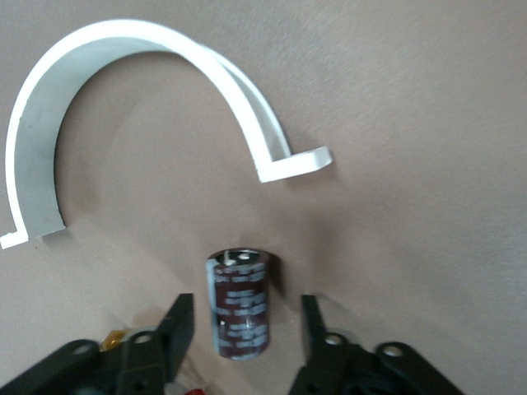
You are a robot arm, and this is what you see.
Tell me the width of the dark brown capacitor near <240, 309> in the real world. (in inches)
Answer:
about 1.1 inches
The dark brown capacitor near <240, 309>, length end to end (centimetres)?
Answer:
about 5.2 centimetres
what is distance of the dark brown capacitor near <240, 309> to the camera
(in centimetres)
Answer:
about 14.7 centimetres
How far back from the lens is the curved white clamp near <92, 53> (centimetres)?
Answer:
about 16.0 centimetres
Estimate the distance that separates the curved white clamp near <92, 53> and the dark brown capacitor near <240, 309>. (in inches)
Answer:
about 5.8 inches
